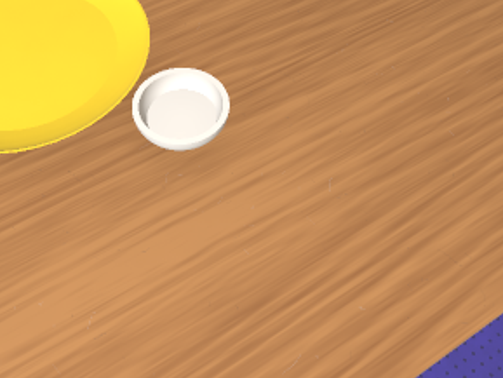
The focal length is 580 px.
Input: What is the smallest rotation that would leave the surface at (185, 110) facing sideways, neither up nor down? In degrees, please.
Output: 90 deg
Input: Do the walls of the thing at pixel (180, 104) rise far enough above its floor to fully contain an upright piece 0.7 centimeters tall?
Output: Yes
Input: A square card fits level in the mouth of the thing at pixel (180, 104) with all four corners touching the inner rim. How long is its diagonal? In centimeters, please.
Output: 5.3 centimeters
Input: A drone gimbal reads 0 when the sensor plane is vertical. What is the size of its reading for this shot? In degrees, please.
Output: 60 deg
